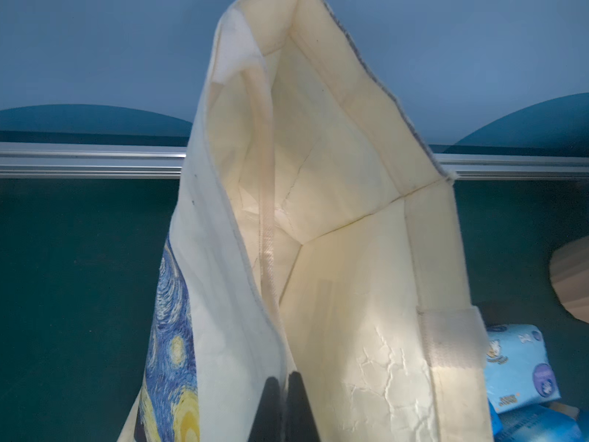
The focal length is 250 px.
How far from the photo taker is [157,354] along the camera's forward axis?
0.601ft

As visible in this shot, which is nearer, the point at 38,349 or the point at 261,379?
the point at 261,379

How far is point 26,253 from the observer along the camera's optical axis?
32.1cm

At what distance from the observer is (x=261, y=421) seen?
67 millimetres

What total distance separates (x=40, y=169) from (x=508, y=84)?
63.0 cm

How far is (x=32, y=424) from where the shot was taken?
27.8 centimetres

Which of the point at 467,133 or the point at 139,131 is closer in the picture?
the point at 139,131

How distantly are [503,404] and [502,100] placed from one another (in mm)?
406

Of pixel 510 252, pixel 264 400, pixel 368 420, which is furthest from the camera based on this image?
pixel 510 252

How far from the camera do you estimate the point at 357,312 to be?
9.47 inches

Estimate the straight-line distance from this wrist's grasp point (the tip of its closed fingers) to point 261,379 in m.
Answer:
0.014

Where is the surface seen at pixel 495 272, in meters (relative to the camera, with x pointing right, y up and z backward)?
(0.380, -0.092, -0.489)

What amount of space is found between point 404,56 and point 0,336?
1.937 ft

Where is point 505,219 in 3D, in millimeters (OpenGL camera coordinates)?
(425, 2, -525)

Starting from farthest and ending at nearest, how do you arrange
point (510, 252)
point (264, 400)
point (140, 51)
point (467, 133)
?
point (510, 252) → point (467, 133) → point (140, 51) → point (264, 400)

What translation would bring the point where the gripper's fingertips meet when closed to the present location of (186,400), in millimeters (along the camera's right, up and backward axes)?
(-63, -52, -54)

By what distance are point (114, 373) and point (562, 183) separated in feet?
3.015

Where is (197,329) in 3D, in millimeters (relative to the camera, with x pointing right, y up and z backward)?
(-58, -60, -141)

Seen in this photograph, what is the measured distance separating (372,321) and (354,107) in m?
0.168

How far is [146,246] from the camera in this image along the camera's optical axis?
0.356 meters

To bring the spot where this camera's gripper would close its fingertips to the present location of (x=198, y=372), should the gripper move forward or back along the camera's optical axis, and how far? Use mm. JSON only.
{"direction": "forward", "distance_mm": 46}

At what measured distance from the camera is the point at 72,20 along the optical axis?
0.206 meters

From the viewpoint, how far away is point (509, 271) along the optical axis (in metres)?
0.497

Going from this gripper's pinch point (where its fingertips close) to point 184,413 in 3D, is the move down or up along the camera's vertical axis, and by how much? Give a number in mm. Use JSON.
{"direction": "down", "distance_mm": 60}

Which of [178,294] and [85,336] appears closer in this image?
[178,294]

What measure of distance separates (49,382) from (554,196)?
3.121ft

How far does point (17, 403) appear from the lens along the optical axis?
0.280m
